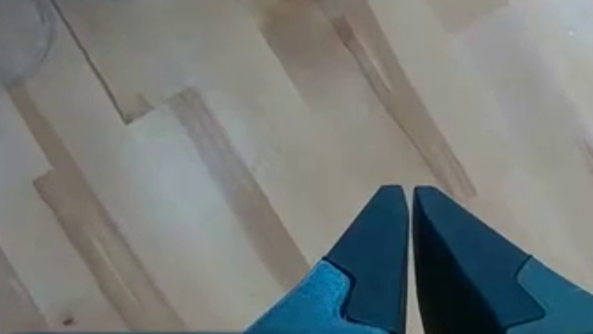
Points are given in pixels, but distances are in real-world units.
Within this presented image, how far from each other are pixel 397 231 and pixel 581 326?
0.031 meters

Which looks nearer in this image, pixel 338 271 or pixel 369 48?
pixel 338 271

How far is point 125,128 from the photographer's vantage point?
317 mm

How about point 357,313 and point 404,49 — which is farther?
point 404,49

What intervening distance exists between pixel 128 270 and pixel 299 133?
0.379ft

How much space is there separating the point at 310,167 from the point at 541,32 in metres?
0.152

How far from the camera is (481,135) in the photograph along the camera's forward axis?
308mm

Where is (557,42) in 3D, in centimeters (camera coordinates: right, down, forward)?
(14.9, -7.1, 30.5)

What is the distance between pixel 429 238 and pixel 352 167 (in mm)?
225

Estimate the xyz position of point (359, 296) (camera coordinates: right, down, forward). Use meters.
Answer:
(0.007, 0.015, 0.066)

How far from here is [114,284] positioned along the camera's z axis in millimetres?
318

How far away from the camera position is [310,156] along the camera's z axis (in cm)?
31.3

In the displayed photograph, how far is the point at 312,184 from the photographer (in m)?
0.313

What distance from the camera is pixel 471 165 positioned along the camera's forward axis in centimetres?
30.9

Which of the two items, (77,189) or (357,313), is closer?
(357,313)

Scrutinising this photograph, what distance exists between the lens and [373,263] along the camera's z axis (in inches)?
2.91

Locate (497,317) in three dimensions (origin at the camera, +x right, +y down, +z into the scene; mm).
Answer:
(22, 17, 62)

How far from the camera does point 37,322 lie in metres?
0.321

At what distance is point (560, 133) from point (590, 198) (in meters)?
0.040

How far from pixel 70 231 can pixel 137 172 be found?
46mm

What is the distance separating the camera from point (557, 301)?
6.2cm
